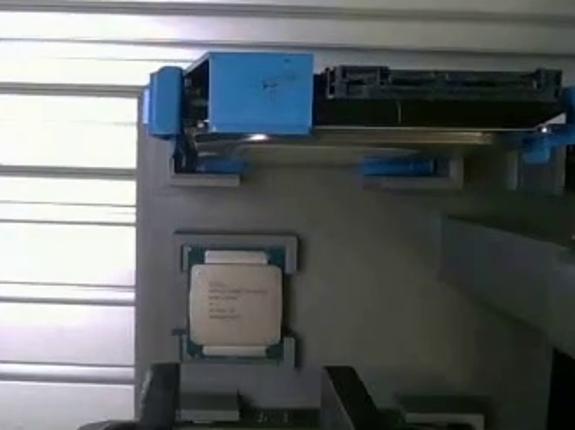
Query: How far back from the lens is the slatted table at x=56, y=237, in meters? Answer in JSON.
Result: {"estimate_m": 0.323}
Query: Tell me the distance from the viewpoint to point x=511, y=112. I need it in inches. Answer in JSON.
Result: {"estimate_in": 7.2}
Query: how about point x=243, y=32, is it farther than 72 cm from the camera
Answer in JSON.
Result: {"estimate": false}
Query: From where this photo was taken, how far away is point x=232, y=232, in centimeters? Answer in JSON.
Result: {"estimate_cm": 32.5}
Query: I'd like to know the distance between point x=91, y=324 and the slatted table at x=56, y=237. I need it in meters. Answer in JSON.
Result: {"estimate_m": 0.046}
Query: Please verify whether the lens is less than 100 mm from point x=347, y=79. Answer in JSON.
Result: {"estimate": false}
